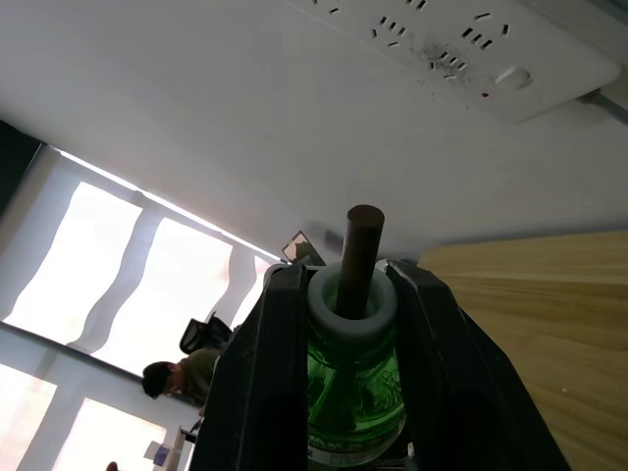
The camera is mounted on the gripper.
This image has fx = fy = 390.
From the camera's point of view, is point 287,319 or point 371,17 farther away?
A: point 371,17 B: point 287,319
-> A
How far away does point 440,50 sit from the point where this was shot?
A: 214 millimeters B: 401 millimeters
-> A
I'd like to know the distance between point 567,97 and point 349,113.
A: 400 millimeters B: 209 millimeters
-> B
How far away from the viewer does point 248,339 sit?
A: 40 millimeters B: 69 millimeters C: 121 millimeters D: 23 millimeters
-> B
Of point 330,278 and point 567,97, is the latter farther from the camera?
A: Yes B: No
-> A
